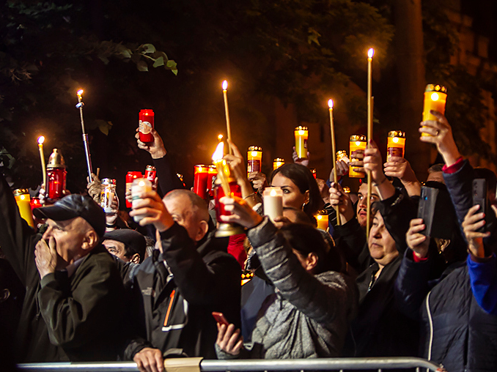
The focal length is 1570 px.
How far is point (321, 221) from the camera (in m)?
12.930
